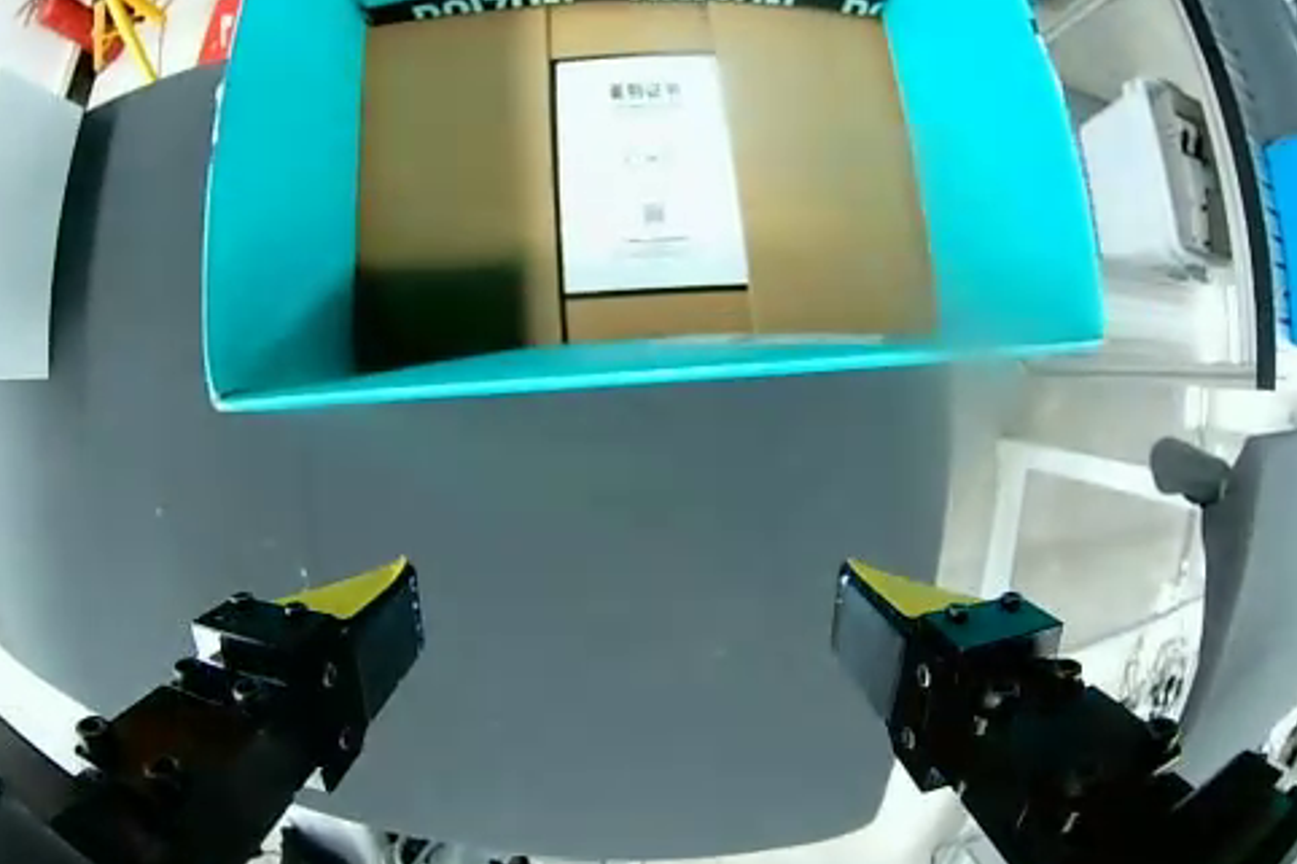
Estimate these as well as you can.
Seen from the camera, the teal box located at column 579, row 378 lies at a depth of 19.7 cm.
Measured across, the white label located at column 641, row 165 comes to 11.2 cm.
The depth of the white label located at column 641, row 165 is 34.7 cm.
